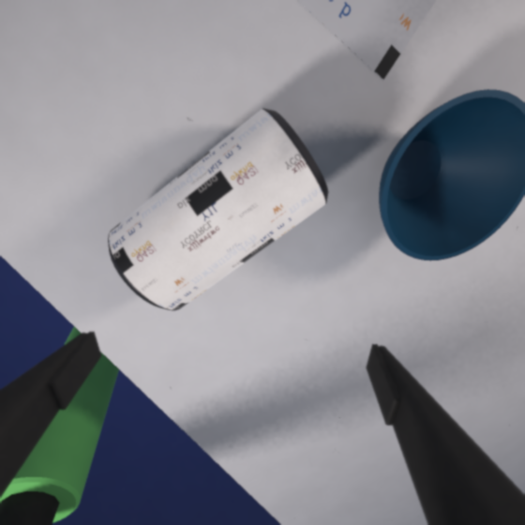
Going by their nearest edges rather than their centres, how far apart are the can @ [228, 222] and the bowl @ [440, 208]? 1.3 inches
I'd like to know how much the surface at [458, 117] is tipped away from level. 58°
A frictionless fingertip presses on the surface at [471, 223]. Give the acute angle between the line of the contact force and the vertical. 63°
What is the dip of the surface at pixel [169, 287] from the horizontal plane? 10°
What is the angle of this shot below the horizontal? 60°
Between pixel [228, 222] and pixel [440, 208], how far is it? 6.8 inches
